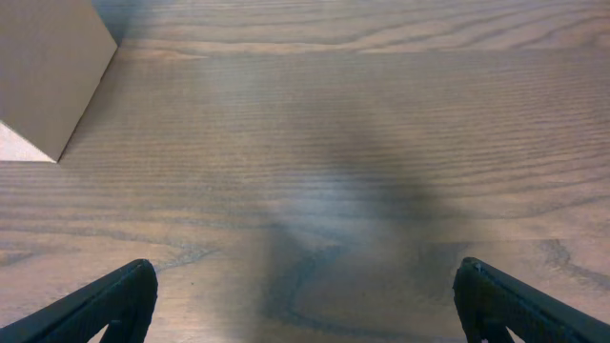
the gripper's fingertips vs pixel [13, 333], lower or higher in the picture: higher
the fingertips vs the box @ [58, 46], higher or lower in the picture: lower
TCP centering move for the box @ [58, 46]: 18 cm to the left and 6 cm up
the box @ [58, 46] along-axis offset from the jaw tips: 17 cm
